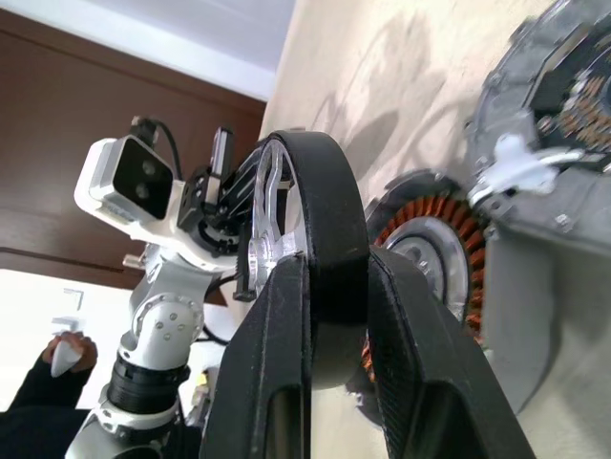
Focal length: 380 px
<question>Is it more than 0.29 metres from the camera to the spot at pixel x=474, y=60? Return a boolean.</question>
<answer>false</answer>
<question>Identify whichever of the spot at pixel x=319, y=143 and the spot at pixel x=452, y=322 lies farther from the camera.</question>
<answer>That would be the spot at pixel x=319, y=143.</answer>
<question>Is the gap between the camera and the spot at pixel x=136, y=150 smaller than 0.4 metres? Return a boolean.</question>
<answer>true</answer>
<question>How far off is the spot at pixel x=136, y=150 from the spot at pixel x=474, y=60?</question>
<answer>Approximately 0.190 metres.</answer>
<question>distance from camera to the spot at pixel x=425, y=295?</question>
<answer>The camera is 0.071 metres from the spot at pixel x=425, y=295.</answer>
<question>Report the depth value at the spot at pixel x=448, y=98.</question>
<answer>0.204 metres from the camera.</answer>
